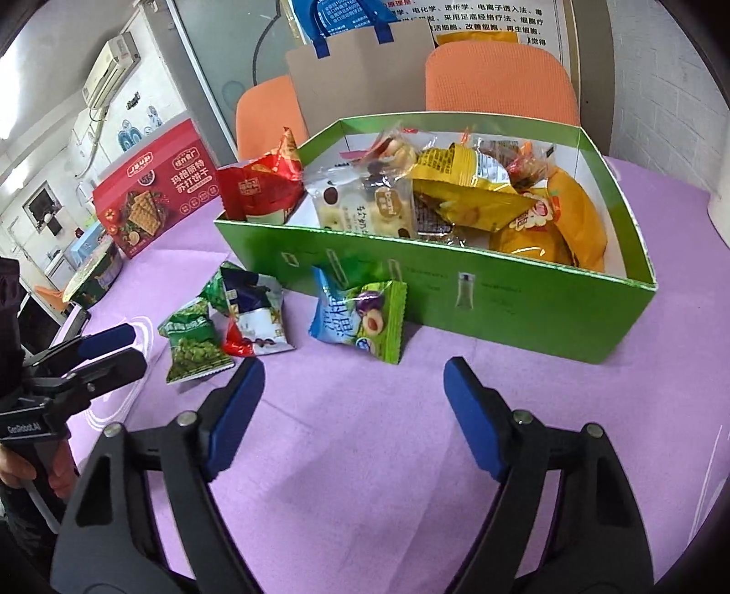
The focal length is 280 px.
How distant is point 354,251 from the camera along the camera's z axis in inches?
5.60

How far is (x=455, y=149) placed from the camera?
0.16 metres

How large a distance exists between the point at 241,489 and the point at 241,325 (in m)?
0.10

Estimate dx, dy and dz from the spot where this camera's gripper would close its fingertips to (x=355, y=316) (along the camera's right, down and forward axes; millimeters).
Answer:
(1, -21, 20)

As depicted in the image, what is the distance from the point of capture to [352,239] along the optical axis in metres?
0.13

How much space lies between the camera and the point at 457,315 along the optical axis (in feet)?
0.47

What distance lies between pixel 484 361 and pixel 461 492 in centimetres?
7.3

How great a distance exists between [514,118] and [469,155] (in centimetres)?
12.2

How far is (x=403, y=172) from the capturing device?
0.461 feet

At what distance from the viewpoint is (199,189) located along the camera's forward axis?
40.6 cm

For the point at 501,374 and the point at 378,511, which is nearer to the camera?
the point at 378,511

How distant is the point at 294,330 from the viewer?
19.3 centimetres

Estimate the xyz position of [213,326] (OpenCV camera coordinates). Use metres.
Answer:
(-0.108, 0.030, 0.199)

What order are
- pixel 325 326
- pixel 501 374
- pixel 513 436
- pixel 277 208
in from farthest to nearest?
pixel 277 208 > pixel 325 326 > pixel 501 374 > pixel 513 436

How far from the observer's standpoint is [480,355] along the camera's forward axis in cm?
14.5

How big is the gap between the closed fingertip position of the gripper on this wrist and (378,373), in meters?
0.03

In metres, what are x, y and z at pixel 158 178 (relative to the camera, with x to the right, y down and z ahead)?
(-0.318, -0.178, 0.354)

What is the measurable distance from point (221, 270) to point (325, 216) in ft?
0.25

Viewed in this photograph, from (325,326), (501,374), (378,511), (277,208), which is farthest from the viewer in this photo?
(277,208)

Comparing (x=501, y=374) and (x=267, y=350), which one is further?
(x=267, y=350)

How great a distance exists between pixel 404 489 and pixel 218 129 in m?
1.67

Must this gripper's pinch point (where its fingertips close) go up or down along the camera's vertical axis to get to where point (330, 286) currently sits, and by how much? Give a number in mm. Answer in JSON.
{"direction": "up", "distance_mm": 37}

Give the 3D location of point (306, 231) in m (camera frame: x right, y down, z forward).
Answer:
(-0.025, -0.030, 0.147)

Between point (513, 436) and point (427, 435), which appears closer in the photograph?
point (513, 436)

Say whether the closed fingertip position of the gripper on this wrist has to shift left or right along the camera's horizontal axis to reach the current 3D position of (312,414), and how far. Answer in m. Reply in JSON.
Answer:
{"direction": "left", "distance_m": 0.024}

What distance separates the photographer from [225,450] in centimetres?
6.7

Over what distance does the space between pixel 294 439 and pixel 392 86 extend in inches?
30.33
